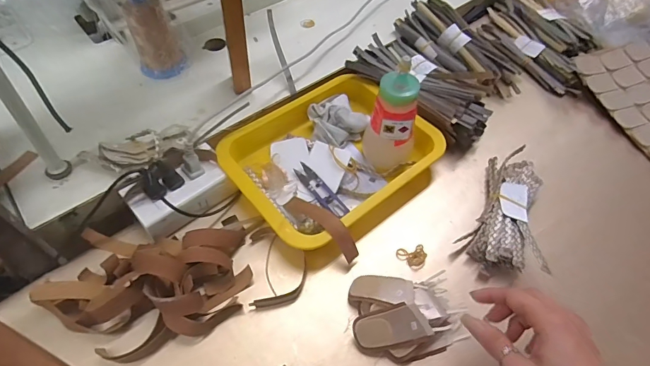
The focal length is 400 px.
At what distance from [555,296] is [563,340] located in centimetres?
19.2

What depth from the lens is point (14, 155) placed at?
1.637 ft

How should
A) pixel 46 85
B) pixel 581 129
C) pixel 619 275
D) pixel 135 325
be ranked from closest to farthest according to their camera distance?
pixel 135 325, pixel 619 275, pixel 46 85, pixel 581 129

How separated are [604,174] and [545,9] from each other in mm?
329

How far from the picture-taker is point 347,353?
1.310 ft

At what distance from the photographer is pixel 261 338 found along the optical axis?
40.5 centimetres

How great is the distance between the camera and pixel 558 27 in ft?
2.188

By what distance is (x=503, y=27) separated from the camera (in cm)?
71.1

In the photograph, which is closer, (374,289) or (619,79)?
(374,289)

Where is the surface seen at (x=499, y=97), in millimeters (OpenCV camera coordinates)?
(272, -133, 619)

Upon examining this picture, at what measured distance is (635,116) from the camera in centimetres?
58.8

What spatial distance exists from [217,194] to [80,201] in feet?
0.505

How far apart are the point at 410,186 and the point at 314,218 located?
148 millimetres

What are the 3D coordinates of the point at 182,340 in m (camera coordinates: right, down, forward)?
(-0.144, 0.160, 0.400)

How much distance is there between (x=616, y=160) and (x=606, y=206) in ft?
0.277

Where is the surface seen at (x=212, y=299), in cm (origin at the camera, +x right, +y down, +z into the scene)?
(-12.1, 12.5, 42.5)

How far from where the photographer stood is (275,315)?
1.379 feet

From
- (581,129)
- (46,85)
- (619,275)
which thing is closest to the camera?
(619,275)

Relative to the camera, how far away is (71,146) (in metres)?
0.484

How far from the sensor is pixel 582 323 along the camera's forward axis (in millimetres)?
311

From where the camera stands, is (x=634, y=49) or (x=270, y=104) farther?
(x=634, y=49)

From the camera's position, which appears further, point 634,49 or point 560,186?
point 634,49
